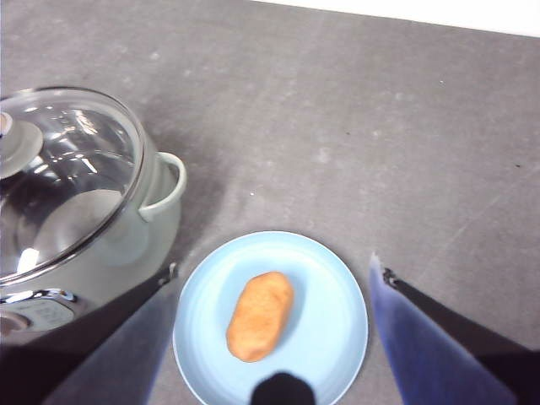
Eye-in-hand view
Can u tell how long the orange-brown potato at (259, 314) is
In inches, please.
roughly 3.5 inches
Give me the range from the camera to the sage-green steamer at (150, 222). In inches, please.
roughly 14.9 inches
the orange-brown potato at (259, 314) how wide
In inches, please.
roughly 2.0 inches
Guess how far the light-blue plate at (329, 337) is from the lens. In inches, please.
roughly 15.5 inches
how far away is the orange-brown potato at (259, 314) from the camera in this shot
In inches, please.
roughly 14.1 inches
